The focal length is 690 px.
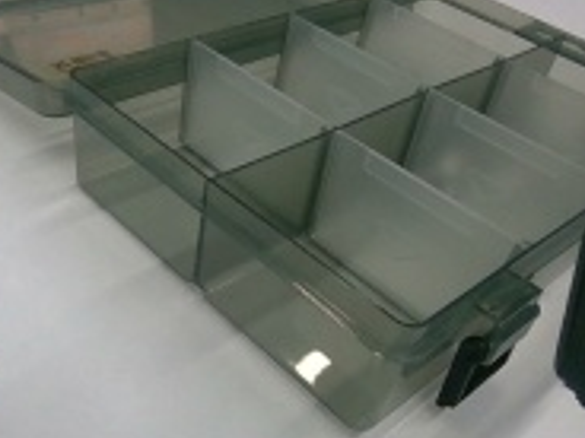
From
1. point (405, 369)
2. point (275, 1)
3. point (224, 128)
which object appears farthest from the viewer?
point (275, 1)

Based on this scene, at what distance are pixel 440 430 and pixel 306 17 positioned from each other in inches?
6.50

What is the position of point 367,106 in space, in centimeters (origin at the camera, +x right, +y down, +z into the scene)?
(2.6, -3.9, 25.4)

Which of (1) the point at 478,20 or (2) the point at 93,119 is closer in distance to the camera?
(2) the point at 93,119

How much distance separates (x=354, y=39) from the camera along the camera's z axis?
0.990 feet

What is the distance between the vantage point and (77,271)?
0.650 ft

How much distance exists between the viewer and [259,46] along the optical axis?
0.261 m

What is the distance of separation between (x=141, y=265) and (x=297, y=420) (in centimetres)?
6.9

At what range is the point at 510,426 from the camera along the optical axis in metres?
0.186

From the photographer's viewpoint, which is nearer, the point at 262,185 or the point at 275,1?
the point at 262,185

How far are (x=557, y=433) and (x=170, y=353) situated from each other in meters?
0.106

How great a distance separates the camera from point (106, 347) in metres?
0.178

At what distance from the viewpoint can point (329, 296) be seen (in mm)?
152

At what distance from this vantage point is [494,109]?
0.908 ft

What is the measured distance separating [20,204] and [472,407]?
150 millimetres

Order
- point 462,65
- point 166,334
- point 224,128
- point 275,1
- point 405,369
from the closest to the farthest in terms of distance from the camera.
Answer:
1. point 405,369
2. point 166,334
3. point 224,128
4. point 462,65
5. point 275,1

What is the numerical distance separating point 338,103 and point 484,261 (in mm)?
100

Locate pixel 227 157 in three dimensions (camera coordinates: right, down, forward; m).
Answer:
(-0.023, -0.021, 0.242)

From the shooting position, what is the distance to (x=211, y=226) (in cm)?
18.1

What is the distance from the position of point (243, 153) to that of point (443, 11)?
13.9 cm

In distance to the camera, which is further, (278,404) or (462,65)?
(462,65)

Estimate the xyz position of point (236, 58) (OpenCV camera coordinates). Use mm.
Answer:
(-21, -58, 256)

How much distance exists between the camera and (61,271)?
7.74 inches
